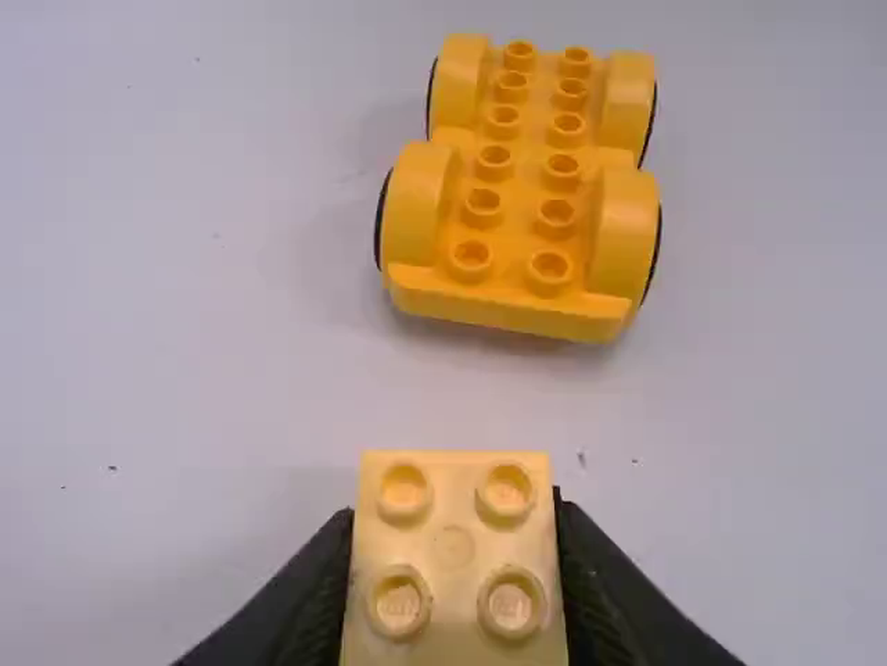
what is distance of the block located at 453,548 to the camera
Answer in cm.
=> 8.4 cm.
